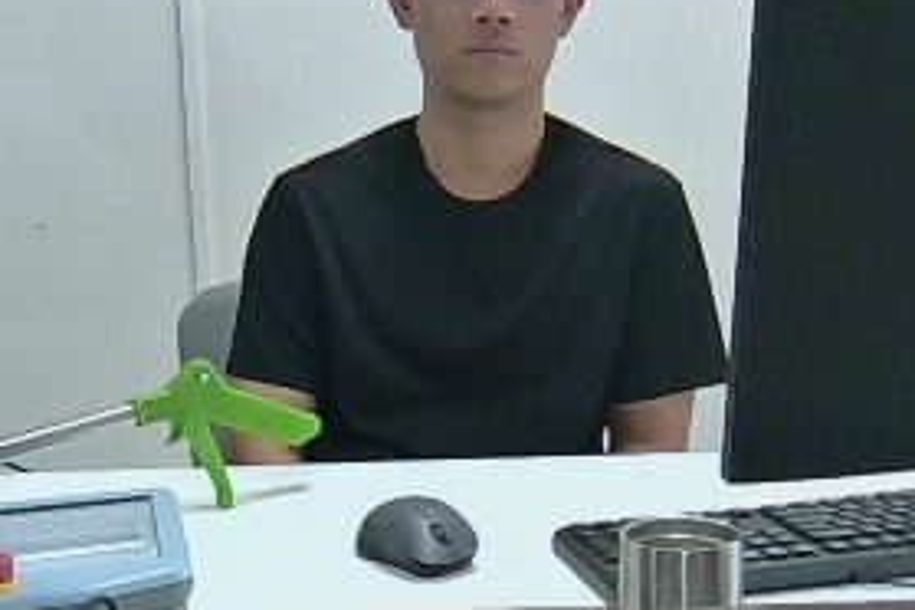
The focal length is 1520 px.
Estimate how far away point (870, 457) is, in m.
0.745
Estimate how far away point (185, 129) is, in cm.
250.2
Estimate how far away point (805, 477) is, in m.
0.740
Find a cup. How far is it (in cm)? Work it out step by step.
Pixel: (677, 562)
Edges: (618, 562), (739, 562)
Apparent size = 739 - 618 = 121 px
True size ~ 5.5 cm
Distance from the camera = focal length * true size / apparent size = 1520 * 5.5 / 121 = 69.1 cm
